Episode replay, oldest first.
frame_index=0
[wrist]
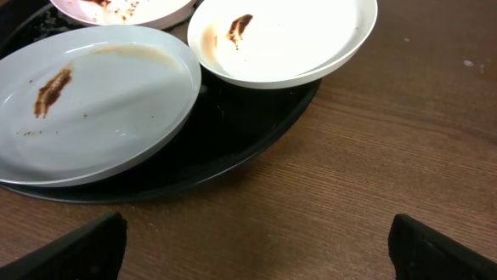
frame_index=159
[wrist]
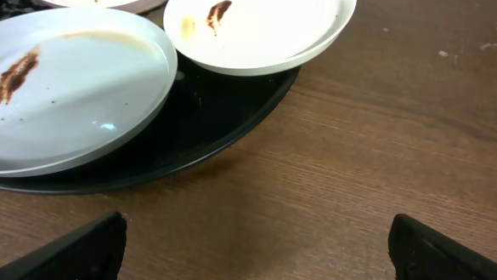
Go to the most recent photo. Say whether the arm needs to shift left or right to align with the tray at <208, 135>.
left
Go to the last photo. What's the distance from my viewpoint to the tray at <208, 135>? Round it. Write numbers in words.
twenty-two centimetres
